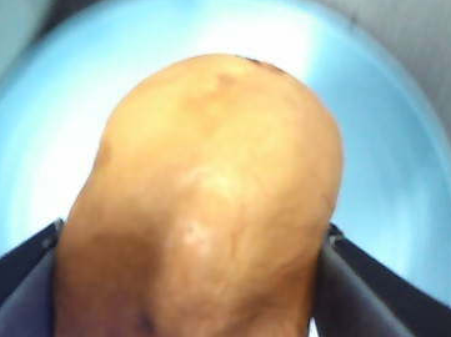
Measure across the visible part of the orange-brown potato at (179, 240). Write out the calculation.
Physical size ≈ 4.9 cm
Edges: (68, 217), (314, 270)
Size in pixels = √((314 − 68)² + (270 − 217)²) = 252 px
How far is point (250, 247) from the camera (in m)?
0.095
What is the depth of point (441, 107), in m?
0.240
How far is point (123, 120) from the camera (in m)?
0.111
